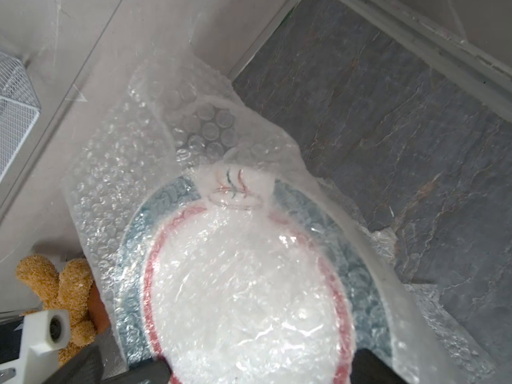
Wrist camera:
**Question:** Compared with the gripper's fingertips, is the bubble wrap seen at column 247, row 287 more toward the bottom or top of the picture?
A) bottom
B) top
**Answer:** B

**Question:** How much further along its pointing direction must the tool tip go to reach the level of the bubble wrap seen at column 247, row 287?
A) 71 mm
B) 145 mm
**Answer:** A

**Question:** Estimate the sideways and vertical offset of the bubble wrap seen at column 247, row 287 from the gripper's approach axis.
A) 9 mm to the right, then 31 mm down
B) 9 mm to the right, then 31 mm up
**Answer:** A

